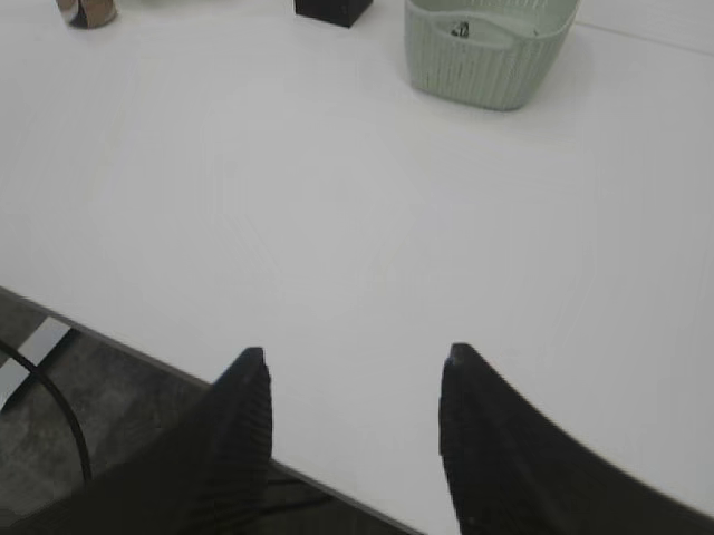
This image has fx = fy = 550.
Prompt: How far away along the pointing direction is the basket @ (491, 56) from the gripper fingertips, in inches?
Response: Roughly 16.0 inches.

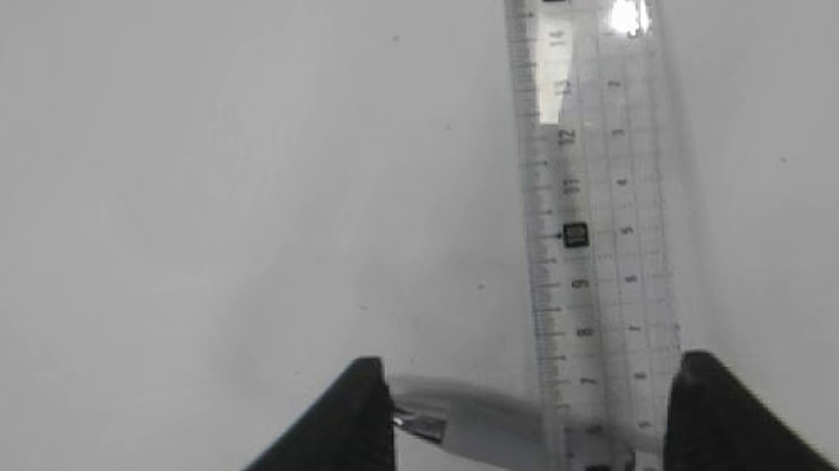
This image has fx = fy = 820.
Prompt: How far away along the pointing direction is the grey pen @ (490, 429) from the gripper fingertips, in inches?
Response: Roughly 1.6 inches.

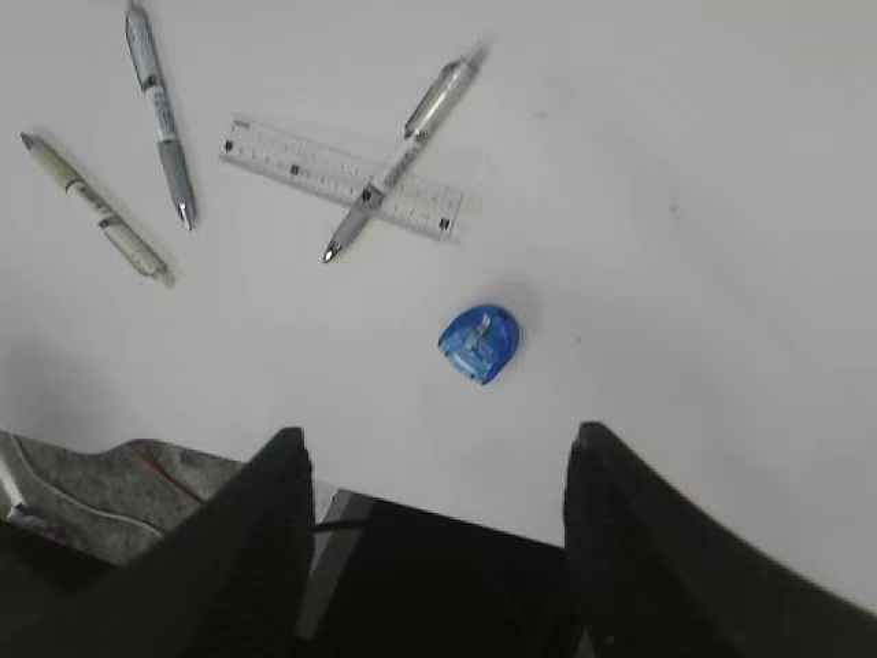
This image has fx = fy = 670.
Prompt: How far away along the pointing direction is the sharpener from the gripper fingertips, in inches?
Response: Roughly 8.4 inches.

